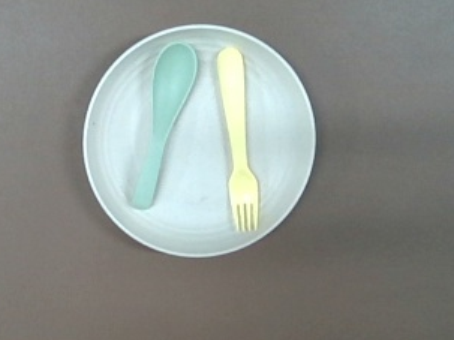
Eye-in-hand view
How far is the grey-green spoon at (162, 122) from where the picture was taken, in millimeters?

503 mm.

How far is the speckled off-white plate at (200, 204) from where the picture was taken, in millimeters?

529 mm.

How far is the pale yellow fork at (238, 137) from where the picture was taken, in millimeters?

510 mm.

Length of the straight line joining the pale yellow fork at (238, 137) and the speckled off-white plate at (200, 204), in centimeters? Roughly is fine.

7 cm.

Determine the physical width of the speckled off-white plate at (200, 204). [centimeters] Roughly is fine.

20 cm.

